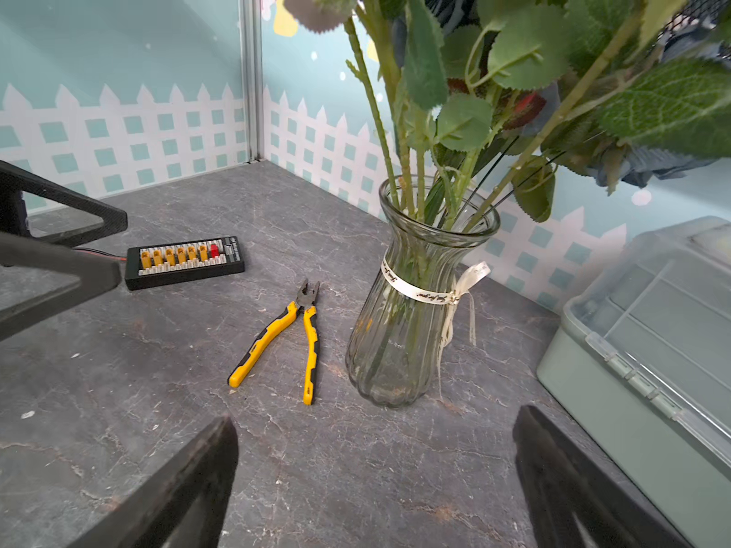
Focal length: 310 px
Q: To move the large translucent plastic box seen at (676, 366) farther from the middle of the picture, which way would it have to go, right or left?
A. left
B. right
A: B
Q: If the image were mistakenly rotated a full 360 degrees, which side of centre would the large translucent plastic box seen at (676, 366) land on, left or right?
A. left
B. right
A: B
